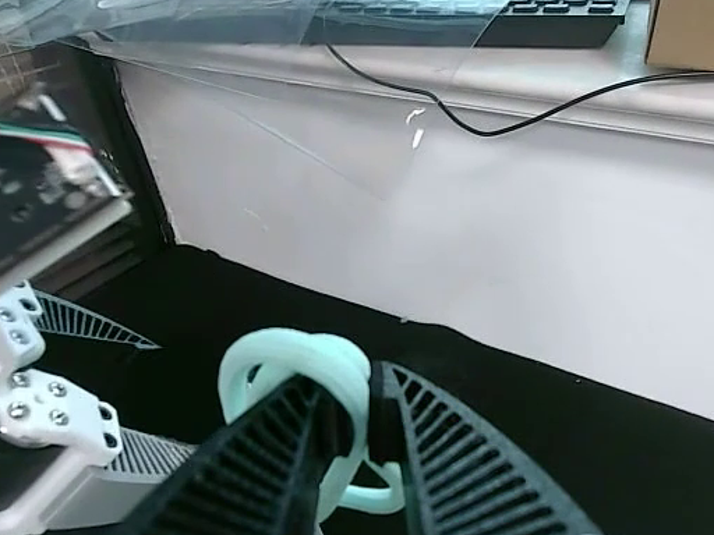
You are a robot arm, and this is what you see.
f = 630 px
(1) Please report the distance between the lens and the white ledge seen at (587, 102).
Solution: 37.0 cm
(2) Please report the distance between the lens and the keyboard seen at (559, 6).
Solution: 39.4 cm
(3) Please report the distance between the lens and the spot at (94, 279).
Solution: 79.5 cm
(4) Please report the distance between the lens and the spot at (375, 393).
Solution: 12.3 cm
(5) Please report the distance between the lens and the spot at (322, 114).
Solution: 53.8 cm
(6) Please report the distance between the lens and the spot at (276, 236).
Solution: 68.8 cm
